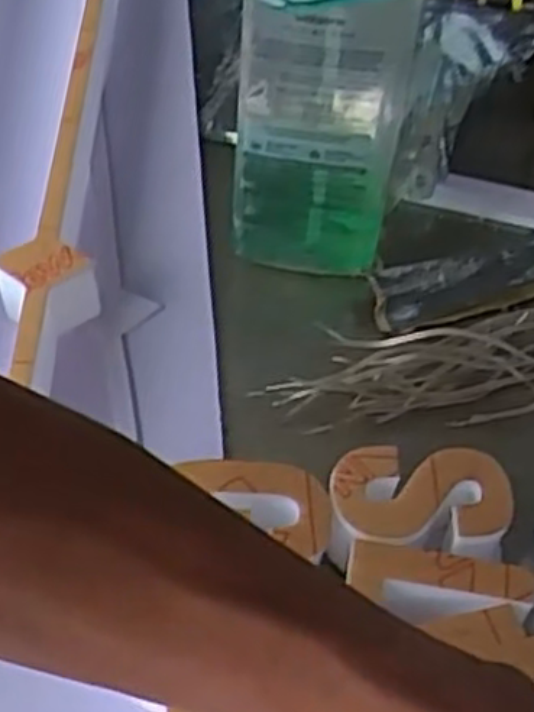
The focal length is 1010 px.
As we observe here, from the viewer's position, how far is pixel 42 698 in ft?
1.448

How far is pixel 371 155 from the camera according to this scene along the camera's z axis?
0.570 meters

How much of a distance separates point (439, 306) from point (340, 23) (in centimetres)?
18.5

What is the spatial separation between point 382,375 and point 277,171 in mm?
130

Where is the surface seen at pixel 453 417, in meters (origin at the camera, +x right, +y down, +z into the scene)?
(0.103, 0.035, 0.568)

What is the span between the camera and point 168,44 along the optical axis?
2.846ft

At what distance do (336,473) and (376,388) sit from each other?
9.1 centimetres

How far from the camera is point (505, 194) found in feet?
2.269

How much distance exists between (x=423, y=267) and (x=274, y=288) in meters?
0.091

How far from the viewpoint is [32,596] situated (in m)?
0.248

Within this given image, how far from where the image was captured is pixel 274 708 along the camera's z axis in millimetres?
262

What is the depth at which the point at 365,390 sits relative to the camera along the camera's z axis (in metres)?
0.566

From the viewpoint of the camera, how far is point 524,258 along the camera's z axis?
0.640 m

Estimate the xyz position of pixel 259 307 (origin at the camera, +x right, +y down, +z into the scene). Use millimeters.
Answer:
(-5, -28, 627)

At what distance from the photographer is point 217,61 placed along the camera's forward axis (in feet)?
2.760

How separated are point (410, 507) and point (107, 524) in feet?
0.836

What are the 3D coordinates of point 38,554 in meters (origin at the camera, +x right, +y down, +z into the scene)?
(-0.057, 0.049, 0.243)
